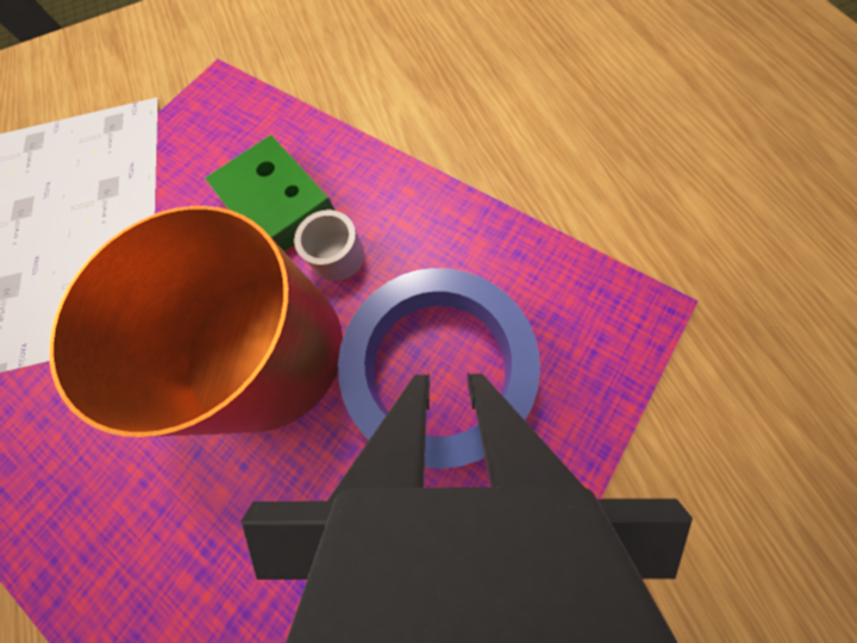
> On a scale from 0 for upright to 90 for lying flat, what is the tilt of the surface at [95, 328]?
0°
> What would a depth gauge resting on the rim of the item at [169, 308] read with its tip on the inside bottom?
7.2 cm
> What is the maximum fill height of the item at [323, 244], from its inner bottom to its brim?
2.0 cm
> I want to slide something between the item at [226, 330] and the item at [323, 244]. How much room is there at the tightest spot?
0.8 cm
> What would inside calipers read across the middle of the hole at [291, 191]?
1.0 cm
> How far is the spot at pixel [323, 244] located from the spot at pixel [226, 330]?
8.0 cm
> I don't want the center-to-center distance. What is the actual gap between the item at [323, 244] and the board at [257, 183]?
0.9 cm
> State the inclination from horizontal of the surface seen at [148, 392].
90°
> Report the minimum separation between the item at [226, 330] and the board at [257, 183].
1.3 cm
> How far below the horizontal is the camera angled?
72°
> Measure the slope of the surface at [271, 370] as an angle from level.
90°
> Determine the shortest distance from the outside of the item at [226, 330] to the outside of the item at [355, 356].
0.6 cm
